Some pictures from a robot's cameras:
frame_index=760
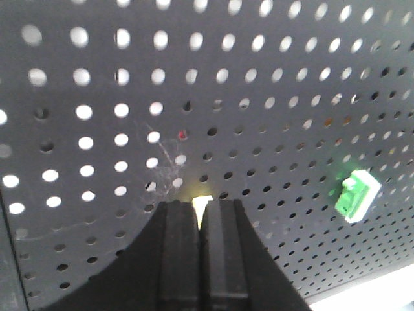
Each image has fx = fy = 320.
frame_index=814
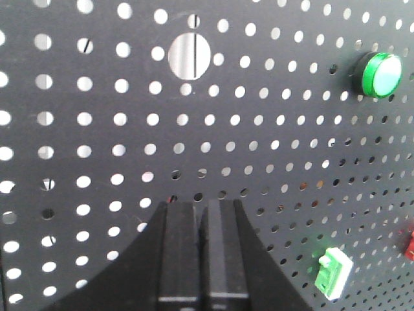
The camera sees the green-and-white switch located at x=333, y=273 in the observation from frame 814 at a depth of 24.6 centimetres.
